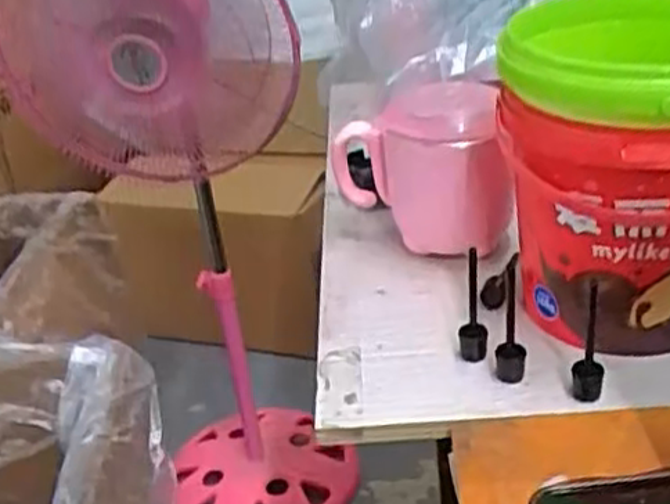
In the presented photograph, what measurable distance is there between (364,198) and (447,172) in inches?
3.03

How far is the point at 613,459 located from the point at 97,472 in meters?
0.521

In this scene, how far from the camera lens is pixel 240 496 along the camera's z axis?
1353 mm

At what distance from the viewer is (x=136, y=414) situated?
0.874m

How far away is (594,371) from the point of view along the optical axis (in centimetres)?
41.3

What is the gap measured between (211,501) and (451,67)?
981 mm

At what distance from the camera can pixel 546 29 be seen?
45.7cm

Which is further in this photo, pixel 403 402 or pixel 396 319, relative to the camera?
pixel 396 319

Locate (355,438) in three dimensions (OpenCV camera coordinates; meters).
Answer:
(0.010, 0.090, 0.431)

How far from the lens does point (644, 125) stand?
0.377 meters

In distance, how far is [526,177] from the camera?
1.415ft

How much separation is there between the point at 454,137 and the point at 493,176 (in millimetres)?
35

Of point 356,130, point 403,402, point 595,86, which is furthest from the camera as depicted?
point 356,130

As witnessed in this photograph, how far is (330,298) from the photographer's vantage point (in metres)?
0.528

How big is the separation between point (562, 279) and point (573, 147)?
0.081 m

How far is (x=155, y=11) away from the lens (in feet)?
3.277

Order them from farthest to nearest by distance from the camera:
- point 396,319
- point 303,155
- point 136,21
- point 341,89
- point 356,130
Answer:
point 303,155 → point 136,21 → point 341,89 → point 356,130 → point 396,319

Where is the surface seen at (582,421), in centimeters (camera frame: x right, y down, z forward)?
(11.4, 7.8, 40.8)

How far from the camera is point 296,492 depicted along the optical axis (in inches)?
52.64

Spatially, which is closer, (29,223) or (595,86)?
(595,86)

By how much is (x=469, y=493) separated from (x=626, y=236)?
0.454 ft

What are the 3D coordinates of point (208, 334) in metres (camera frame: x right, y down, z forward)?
(-0.246, 0.160, 1.752)
